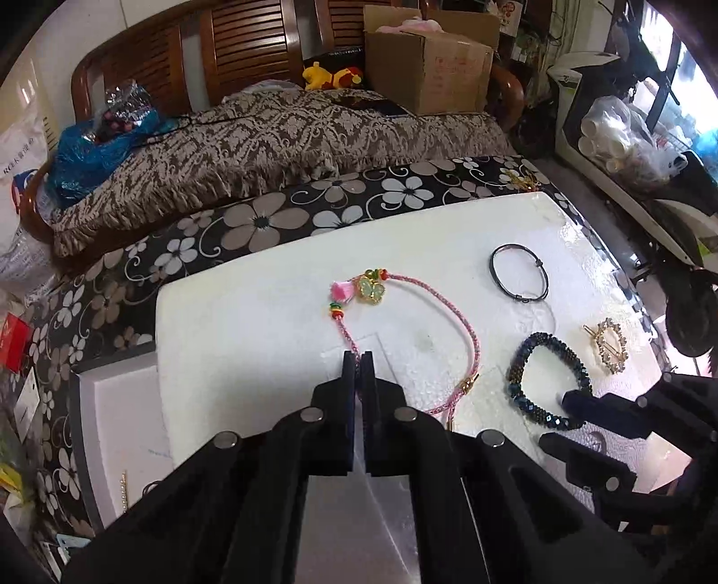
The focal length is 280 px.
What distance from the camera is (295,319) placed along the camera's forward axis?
0.140 metres

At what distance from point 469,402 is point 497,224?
0.131m

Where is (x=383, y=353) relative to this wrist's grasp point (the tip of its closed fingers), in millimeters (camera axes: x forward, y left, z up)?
(2, -14, 7)

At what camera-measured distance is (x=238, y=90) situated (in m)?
0.781

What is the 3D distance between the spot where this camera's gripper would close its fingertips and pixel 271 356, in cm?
4.1

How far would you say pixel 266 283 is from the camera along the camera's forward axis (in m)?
0.151

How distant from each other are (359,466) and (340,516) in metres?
0.026

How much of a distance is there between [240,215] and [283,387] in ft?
0.858

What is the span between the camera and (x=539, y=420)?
11.0 centimetres

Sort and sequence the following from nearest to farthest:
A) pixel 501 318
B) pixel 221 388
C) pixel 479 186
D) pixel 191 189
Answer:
pixel 221 388
pixel 501 318
pixel 479 186
pixel 191 189

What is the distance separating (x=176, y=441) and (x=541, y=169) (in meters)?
1.759

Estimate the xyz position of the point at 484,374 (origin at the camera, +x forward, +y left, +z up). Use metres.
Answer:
(0.126, -0.066, -0.040)

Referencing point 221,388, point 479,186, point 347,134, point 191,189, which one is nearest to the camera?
point 221,388

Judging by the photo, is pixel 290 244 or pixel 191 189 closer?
pixel 290 244

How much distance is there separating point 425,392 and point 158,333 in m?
0.153

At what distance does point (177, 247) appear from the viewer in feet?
0.939

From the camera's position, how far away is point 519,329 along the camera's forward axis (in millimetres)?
139

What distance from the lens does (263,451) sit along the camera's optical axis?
6.2 cm

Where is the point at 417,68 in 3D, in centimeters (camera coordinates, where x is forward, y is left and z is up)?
(56.7, -17.5, 63.4)

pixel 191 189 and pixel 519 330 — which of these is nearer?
pixel 519 330

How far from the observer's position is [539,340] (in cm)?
13.2

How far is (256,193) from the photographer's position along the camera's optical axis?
2.059 feet

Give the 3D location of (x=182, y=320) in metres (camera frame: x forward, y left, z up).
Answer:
(0.138, 0.101, -0.014)

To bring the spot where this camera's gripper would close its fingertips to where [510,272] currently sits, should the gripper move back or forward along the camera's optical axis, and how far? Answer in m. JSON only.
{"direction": "forward", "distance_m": 0.029}

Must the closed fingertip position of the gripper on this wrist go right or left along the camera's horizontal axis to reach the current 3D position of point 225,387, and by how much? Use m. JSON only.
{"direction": "left", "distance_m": 0.064}

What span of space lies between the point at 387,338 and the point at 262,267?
8.2cm
